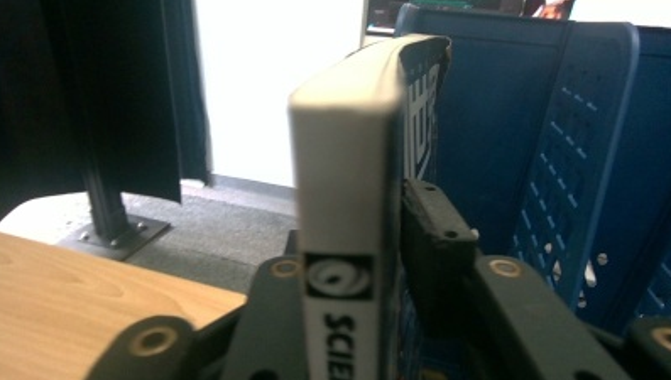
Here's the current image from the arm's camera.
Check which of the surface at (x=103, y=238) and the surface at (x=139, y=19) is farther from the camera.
the surface at (x=103, y=238)

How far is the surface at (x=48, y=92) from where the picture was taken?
4.1 ft

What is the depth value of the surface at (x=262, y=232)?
5.3 ft

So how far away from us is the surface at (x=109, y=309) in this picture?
1.1 ft

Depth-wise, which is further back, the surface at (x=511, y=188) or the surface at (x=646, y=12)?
the surface at (x=646, y=12)

